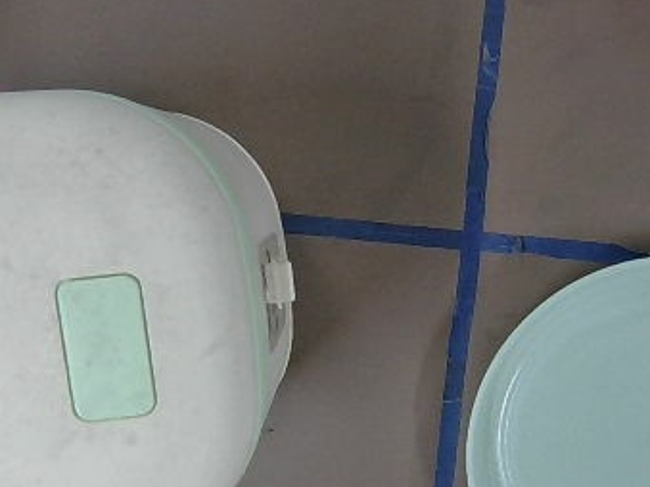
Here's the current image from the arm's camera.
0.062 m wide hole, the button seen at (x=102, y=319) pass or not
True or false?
True.

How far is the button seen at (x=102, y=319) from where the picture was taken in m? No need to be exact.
0.27

